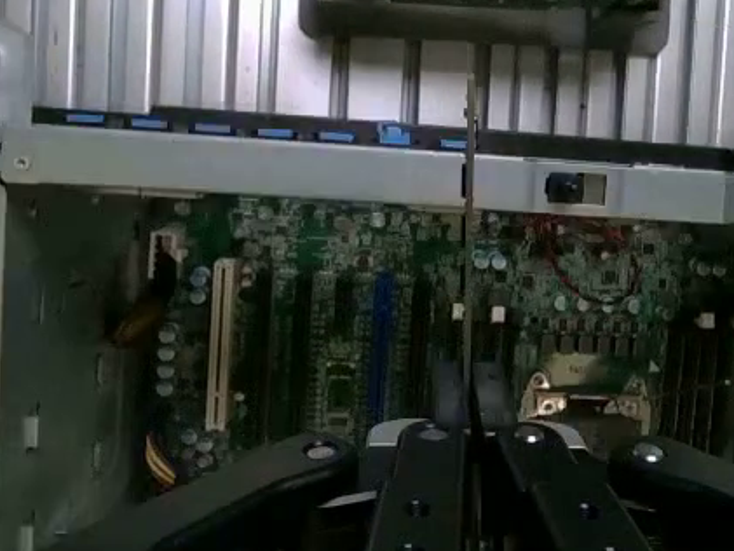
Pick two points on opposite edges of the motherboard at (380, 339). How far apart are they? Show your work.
Real span ≈ 28.2 cm
Endpoints: (153, 342), (669, 337)
Span in pixels = sqrt((669 - 153)^2 + (342 - 337)^2) = 516 px
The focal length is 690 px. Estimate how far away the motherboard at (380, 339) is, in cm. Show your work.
Depth = focal length * real span / span in pixels = 690 * 28.2 / 516 = 37.7 cm
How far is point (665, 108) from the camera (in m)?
0.399
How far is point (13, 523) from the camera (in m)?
0.226
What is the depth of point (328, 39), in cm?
37.6
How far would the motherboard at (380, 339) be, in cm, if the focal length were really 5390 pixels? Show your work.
Depth = focal length * real span / span in pixels = 5390 * 28.2 / 516 = 294.6 cm
